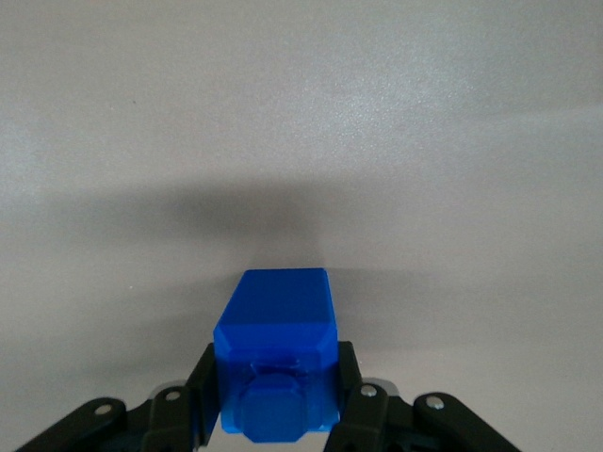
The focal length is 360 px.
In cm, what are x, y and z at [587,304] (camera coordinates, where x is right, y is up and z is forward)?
(15.6, -4.3, 19.9)

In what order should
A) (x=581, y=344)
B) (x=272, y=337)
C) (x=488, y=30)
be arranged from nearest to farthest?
(x=272, y=337), (x=488, y=30), (x=581, y=344)

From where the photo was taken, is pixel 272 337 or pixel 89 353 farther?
pixel 89 353

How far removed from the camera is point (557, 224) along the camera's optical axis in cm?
19.1

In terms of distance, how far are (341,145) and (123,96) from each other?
112 millimetres

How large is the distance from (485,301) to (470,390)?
2.17 inches

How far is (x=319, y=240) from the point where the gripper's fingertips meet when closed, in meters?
0.063

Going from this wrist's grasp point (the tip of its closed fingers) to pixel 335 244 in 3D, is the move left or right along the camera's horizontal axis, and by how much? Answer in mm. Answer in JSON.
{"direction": "right", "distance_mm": 26}

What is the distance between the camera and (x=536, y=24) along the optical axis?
173 millimetres

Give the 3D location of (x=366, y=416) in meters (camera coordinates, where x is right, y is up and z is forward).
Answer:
(0.016, -0.049, 0.094)

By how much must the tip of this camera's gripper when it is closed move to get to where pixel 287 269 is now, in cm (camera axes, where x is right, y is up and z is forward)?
(0.0, 3.0, 4.1)

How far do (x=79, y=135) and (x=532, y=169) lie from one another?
234mm

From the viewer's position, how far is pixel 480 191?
7.40 inches

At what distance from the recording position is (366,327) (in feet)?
0.667

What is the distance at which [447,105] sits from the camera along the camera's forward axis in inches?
7.09

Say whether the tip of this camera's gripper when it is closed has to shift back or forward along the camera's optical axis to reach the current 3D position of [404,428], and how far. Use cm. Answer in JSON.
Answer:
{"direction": "back", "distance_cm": 5.9}

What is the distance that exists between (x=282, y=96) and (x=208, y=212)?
71 mm

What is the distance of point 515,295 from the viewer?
0.652ft

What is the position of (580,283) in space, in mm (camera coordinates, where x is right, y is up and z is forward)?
(151, -31, 197)

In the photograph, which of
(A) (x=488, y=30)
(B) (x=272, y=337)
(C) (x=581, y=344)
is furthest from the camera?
(C) (x=581, y=344)

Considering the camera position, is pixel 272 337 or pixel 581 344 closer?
pixel 272 337

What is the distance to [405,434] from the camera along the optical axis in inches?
3.73

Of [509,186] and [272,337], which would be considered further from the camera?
[509,186]

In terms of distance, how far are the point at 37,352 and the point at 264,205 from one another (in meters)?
0.159

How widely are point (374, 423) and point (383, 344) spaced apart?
0.394 feet

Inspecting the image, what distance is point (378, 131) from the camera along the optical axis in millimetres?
183

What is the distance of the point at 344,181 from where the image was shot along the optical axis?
0.616ft
